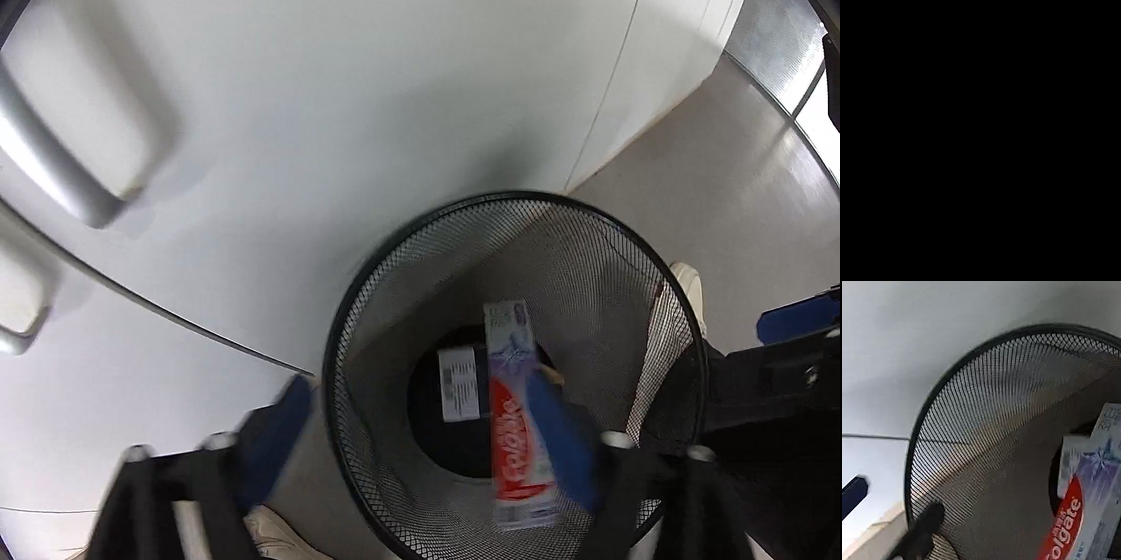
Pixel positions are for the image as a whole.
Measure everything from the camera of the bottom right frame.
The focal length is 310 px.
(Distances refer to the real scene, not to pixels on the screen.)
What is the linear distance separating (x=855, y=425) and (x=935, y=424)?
0.081 metres

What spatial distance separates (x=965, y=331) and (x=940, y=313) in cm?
3.3

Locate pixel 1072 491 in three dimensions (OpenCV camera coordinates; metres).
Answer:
(0.097, 0.076, 0.319)

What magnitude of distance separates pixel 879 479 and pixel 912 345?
0.254 m

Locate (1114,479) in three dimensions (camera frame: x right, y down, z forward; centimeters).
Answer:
(13.8, 6.0, 30.2)

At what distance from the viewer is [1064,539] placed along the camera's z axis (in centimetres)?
30.8

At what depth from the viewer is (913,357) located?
24.0 cm

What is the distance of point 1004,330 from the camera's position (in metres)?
0.251

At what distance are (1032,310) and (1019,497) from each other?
30.5cm

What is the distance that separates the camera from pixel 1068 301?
0.778ft

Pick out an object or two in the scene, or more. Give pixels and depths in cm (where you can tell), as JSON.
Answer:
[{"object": "Colgate toothpaste box", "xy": [1086, 510], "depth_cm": 30.6}, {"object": "black wire-mesh bin", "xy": [915, 458]}]

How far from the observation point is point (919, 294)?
18.5 centimetres

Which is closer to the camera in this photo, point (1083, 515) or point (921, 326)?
point (921, 326)

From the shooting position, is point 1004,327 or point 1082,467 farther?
point 1082,467

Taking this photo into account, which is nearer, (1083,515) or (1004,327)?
(1004,327)

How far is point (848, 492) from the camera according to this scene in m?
0.224

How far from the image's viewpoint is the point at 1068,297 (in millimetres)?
233

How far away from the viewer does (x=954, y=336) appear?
0.777 feet
